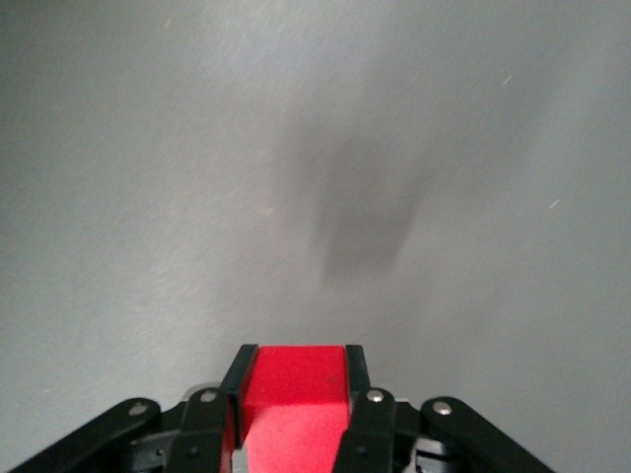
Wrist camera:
Depth of the red cube at <294, 395> from the viewer? Roughly is fine.
13 cm.
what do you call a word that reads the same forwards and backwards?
It's called a palindrome.
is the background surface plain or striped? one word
Plain
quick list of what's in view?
Red block, black gripper fingers, grey surface
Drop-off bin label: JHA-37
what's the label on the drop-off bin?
The drop-off bin label is JHA-37.
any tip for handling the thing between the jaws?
Grip its sides evenly, set down gently
